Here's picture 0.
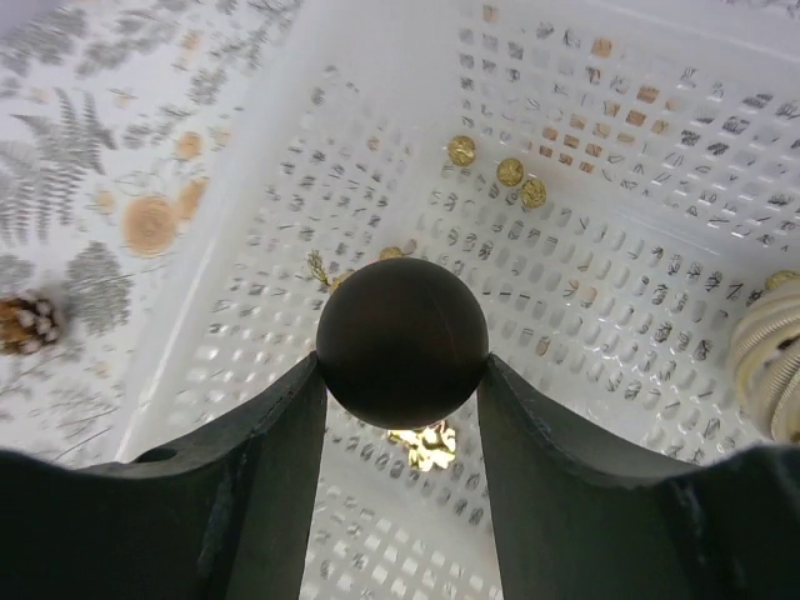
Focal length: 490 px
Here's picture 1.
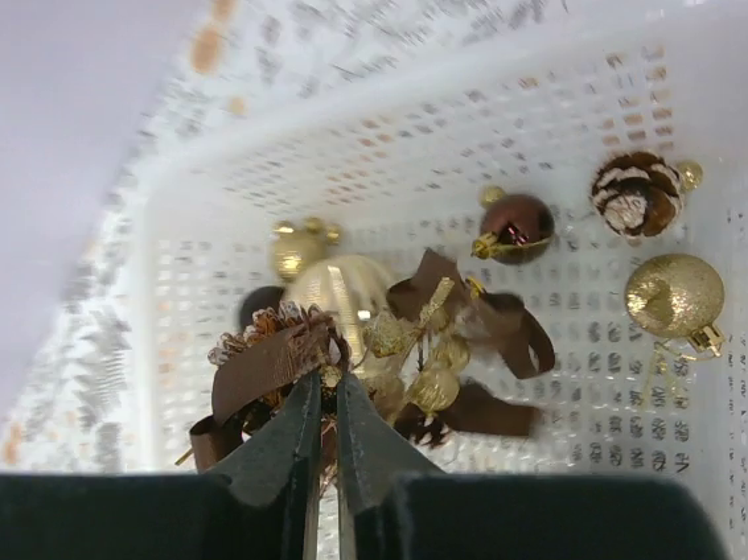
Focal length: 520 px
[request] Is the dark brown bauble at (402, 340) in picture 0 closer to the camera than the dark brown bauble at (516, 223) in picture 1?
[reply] yes
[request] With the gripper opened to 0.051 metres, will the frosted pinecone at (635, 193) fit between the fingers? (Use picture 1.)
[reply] yes
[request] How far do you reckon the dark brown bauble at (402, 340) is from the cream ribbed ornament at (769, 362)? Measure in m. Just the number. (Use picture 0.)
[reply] 0.147
